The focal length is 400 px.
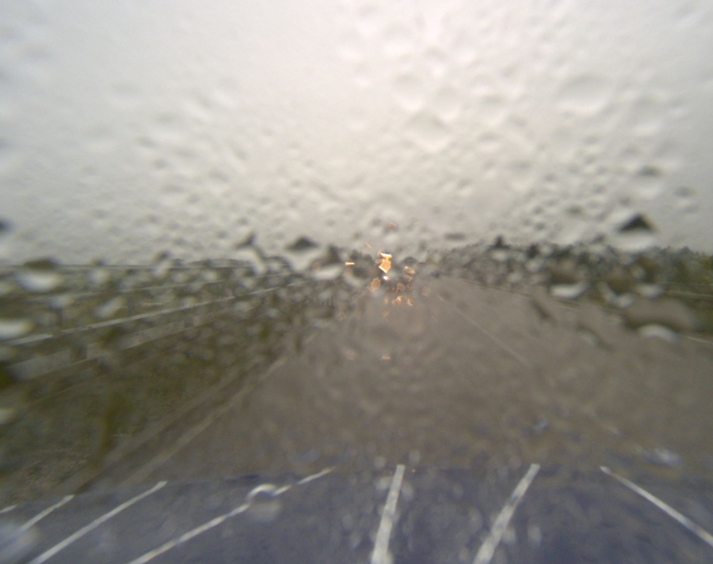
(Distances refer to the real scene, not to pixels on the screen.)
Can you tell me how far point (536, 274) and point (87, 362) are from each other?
69.4 feet

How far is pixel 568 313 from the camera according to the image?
1158 centimetres

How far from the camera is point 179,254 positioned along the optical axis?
542 inches

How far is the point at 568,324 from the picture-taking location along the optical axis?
9689mm

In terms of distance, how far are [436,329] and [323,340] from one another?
9.15 ft

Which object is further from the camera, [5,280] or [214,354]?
[5,280]

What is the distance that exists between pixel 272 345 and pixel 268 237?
288 inches

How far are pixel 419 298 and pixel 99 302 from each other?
39.9 feet

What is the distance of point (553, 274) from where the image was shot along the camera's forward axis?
736 inches

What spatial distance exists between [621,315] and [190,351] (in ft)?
35.7

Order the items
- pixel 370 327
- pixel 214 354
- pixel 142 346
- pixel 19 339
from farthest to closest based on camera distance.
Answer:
pixel 370 327
pixel 19 339
pixel 214 354
pixel 142 346

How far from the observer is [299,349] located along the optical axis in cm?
812

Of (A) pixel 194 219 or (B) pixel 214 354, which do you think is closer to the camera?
(B) pixel 214 354

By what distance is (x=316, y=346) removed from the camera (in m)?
8.19

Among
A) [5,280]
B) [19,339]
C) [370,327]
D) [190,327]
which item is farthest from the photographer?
[370,327]

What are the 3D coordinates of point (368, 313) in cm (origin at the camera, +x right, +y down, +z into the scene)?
(47, 101, 1301)

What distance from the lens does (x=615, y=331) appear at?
8526 mm

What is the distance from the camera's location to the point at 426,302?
54.3 feet

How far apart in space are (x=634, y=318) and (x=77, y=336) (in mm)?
12909

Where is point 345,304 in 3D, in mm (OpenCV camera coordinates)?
(-339, 889, 16120)

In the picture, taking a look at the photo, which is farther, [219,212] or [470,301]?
[470,301]

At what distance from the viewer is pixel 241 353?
6.96 meters

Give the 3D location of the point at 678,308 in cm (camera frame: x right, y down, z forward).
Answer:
(762, 65, 857)
